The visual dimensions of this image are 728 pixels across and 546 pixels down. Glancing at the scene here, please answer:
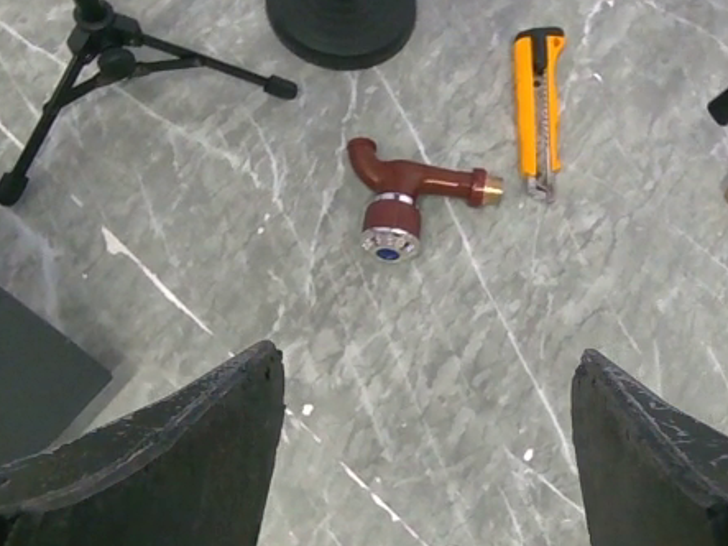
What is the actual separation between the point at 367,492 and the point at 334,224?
0.175 meters

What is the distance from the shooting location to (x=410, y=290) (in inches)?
18.62

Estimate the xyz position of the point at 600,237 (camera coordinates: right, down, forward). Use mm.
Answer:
(170, -25, 491)

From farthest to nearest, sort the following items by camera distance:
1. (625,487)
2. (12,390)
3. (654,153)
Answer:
(654,153), (12,390), (625,487)

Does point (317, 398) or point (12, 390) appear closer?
point (12, 390)

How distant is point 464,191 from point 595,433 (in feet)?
1.210

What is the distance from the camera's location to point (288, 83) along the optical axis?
1.643 feet

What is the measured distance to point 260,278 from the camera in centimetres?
47.1

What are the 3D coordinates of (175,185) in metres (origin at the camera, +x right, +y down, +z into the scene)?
(-0.122, -0.058, 0.488)

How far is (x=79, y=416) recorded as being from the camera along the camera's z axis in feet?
1.446

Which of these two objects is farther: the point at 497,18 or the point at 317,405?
the point at 497,18

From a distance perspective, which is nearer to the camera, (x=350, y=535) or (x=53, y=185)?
(x=350, y=535)

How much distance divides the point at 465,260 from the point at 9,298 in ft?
0.880

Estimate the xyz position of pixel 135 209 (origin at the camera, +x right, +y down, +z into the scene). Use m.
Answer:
(-0.145, -0.041, 0.482)

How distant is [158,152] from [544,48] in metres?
0.284

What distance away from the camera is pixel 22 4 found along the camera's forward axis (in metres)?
0.522

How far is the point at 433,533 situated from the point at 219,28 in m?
0.376

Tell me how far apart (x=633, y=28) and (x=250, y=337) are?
0.382 metres

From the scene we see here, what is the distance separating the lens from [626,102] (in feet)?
1.722

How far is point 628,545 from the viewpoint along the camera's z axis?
0.096 metres

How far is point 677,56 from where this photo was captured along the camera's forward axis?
0.541m

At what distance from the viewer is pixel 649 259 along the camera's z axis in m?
0.487

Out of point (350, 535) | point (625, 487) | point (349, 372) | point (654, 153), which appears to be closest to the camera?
point (625, 487)
